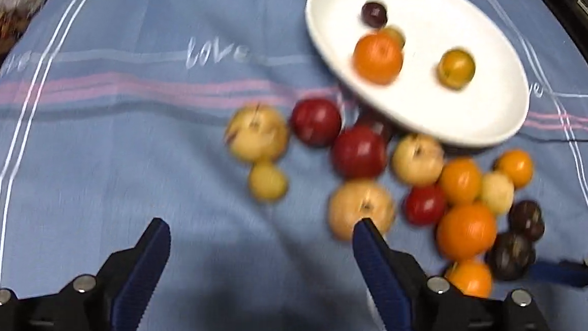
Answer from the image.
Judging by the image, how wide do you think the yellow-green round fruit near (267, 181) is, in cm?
2.7 centimeters
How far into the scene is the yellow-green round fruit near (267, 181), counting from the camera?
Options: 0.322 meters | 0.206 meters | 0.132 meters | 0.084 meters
0.206 meters
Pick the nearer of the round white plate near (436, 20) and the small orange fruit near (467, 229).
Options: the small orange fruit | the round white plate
the small orange fruit
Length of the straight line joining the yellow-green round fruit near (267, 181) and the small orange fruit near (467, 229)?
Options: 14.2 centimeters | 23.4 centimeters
14.2 centimeters
